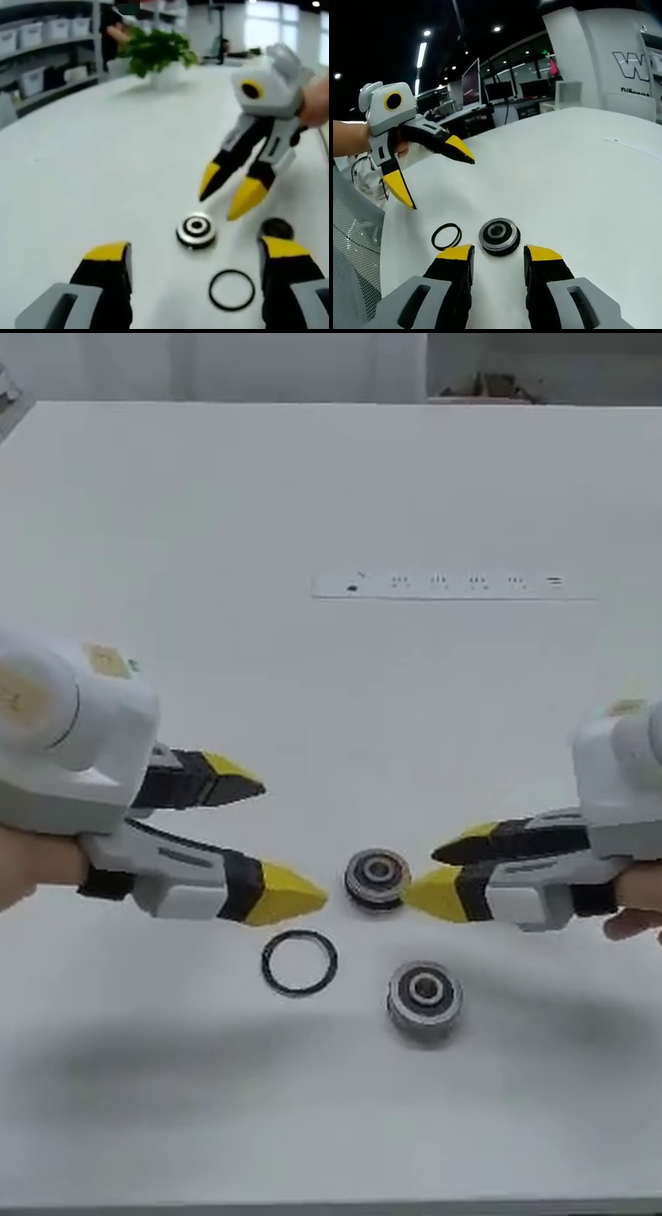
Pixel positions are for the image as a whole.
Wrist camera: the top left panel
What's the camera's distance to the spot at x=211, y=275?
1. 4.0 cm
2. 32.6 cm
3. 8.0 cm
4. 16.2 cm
4
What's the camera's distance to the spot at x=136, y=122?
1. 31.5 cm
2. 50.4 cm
2
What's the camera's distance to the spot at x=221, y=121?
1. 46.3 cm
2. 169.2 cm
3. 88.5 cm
1
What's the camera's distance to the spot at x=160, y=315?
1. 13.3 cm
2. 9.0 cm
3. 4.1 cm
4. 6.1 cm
1
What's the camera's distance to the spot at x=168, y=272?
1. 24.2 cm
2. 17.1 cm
2
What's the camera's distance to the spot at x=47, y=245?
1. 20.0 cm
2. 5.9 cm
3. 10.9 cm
1
